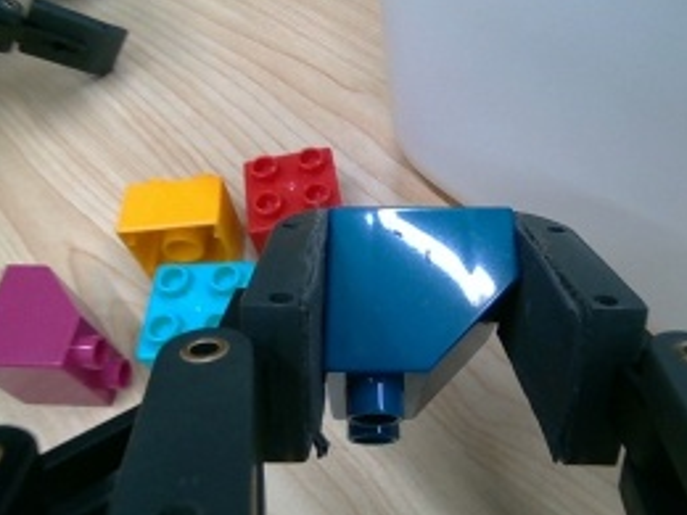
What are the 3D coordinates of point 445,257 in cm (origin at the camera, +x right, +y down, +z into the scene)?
(1.7, 0.0, 9.7)

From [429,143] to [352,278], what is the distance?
0.10 metres

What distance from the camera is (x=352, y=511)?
15.5cm

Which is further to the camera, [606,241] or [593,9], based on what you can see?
[606,241]

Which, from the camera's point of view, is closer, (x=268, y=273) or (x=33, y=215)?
(x=268, y=273)

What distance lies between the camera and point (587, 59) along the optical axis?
0.11m

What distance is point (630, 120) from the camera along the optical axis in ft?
0.38

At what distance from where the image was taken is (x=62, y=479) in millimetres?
65

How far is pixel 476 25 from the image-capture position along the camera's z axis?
0.13 m

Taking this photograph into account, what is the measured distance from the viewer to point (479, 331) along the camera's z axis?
0.10 m

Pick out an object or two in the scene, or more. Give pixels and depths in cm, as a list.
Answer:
- red brick [291,188]: 19.3 cm
- orange brick [180,220]: 17.6 cm
- dark blue sloped brick [408,283]: 9.4 cm
- cyan brick [188,302]: 17.3 cm
- magenta sloped brick [40,336]: 15.9 cm

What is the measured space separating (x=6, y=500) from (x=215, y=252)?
0.14m

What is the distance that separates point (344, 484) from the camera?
159 millimetres

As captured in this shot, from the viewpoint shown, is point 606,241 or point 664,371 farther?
point 606,241

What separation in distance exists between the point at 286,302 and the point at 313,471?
10.1 centimetres

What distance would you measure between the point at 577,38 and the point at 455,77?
43mm

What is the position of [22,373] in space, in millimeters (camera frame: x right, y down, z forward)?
(-86, 31, 159)

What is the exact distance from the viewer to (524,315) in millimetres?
93
